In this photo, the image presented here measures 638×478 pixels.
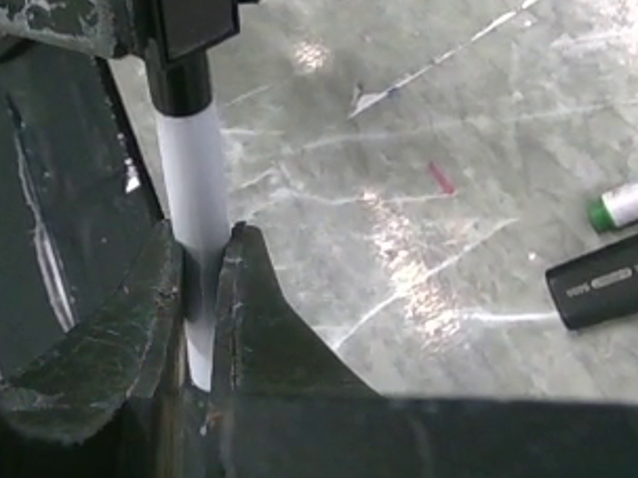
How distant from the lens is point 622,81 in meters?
0.328

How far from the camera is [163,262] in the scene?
0.387 ft

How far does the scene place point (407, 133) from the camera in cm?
36.2

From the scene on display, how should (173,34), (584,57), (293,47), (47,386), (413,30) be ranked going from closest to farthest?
1. (47,386)
2. (173,34)
3. (584,57)
4. (413,30)
5. (293,47)

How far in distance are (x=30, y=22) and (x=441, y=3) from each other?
0.286m

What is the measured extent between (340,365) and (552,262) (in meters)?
0.260

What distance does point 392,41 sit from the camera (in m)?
0.371

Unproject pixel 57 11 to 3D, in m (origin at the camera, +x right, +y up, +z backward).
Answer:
(-0.033, 0.028, -0.099)

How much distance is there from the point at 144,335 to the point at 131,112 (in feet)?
1.160

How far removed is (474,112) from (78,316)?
22.0 centimetres

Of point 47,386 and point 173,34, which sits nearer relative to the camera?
point 47,386

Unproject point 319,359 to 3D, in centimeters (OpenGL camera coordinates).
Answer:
(0.0, -1.2, -8.8)

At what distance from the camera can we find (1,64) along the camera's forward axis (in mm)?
468

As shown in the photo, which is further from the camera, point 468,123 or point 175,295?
point 468,123

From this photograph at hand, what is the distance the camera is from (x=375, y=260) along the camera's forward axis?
0.361m

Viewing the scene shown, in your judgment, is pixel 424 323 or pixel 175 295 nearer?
pixel 175 295

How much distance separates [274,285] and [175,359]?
24 millimetres

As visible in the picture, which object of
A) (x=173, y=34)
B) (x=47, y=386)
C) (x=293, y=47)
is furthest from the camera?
(x=293, y=47)

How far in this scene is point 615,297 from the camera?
1.014 feet

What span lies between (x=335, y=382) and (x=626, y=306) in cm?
25.1

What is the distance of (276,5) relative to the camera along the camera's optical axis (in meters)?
0.399

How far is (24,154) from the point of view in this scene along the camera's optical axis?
450 millimetres

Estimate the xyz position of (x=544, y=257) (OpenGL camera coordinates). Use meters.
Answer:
(0.086, -0.006, -0.333)
